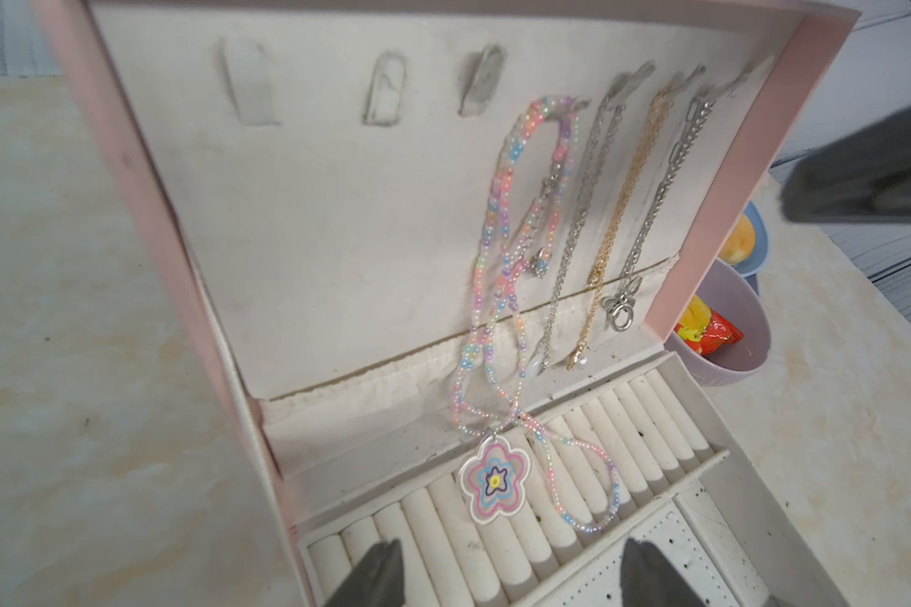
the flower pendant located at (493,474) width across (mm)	35
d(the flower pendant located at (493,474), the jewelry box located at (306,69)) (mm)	165
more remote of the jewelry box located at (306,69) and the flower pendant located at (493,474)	flower pendant
